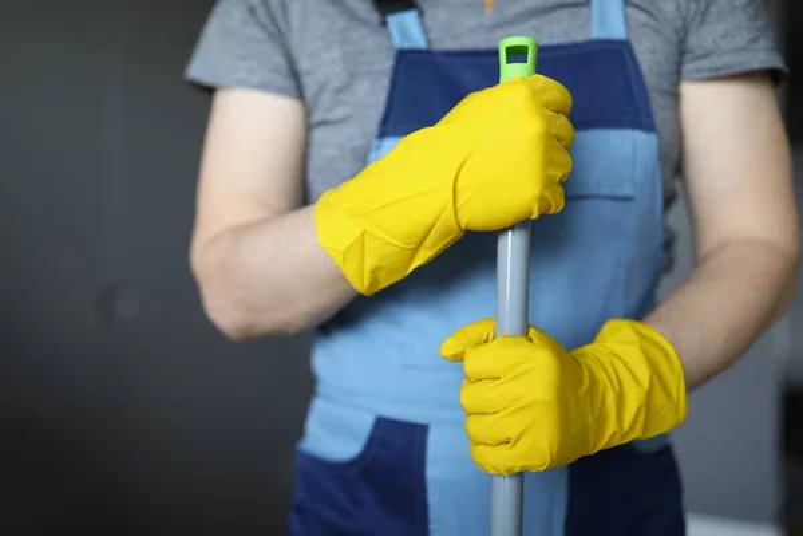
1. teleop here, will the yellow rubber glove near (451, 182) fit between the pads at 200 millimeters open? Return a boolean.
True
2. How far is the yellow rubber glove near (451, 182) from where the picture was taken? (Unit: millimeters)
1017 millimeters
